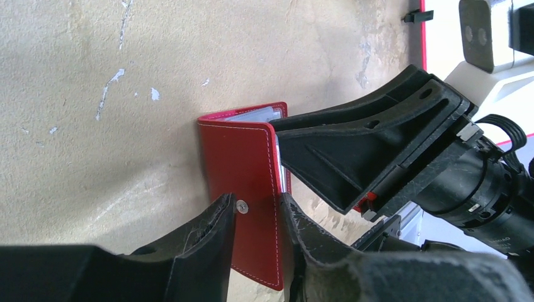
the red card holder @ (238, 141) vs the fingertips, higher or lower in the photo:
higher
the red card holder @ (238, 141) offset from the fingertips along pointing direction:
1 inch
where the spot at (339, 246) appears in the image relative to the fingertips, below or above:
below
